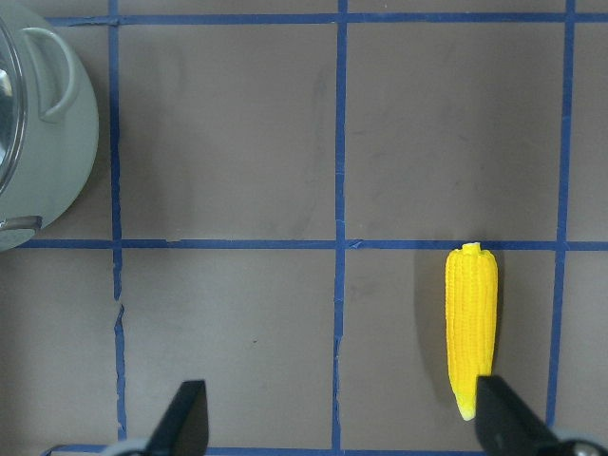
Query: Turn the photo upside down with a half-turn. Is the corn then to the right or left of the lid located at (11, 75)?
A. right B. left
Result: B. left
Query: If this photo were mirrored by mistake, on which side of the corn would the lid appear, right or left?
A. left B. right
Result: B. right
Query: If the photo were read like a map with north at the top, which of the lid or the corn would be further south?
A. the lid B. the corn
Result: B. the corn
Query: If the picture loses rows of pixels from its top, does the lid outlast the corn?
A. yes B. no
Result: B. no
